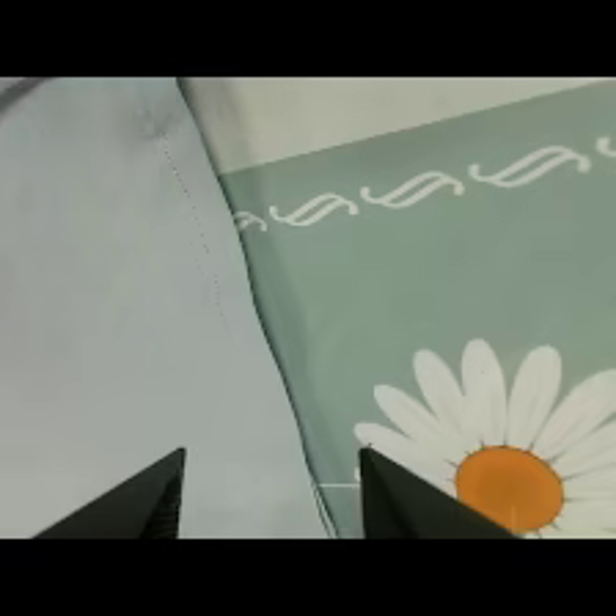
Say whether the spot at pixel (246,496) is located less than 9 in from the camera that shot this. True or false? false
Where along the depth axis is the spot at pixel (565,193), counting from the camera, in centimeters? 18 cm
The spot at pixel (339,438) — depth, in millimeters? 259 mm
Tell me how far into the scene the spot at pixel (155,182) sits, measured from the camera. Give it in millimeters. 246 mm
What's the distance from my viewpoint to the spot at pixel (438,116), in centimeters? 19 cm
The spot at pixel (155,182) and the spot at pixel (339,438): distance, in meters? 0.13 m
